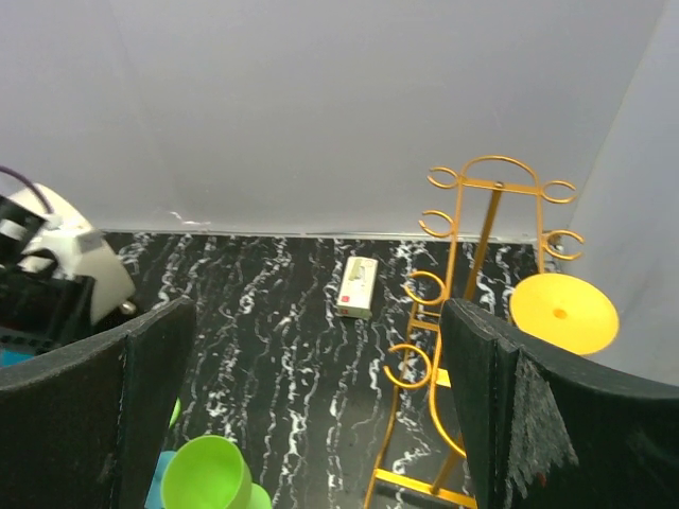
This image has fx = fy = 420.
Input: Estimate the real-world distance between the rack at x=485, y=235 and point x=69, y=280. (in m) Digits only.
Output: 0.480
